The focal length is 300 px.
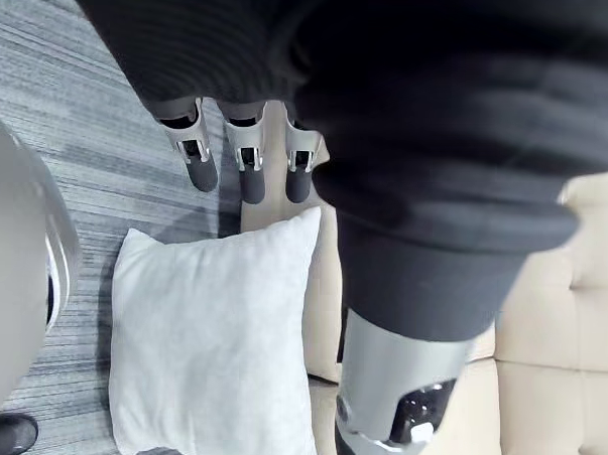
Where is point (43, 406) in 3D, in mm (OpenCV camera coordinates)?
(-415, 286, 481)

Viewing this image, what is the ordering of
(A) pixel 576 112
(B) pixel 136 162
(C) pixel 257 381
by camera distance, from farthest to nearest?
(B) pixel 136 162
(C) pixel 257 381
(A) pixel 576 112

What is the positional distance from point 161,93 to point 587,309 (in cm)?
105.9

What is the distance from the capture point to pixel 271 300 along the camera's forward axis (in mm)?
414

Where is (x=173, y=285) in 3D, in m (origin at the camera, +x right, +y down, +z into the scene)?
(-0.210, 0.094, 0.496)

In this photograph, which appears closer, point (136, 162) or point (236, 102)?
point (236, 102)

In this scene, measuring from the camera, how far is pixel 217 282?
0.459 metres

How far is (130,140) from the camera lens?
0.608 m

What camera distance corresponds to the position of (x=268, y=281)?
421mm

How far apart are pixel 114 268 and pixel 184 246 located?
0.150 metres

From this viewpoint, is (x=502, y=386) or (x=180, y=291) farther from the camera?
(x=502, y=386)

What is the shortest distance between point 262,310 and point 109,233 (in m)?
0.347

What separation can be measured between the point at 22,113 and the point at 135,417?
0.527 m

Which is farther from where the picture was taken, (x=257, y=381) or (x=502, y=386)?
(x=502, y=386)

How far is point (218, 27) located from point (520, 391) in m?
0.984

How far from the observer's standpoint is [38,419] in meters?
0.476

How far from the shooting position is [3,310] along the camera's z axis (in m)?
0.130

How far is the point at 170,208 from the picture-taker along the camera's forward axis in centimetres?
64.1

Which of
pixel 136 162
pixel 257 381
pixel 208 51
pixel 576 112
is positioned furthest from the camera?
pixel 136 162

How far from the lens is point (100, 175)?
57.0 centimetres

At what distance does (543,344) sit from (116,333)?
3.152 feet

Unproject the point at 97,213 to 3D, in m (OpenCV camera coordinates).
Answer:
(-0.369, -0.024, 0.557)

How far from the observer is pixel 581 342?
75.9 cm
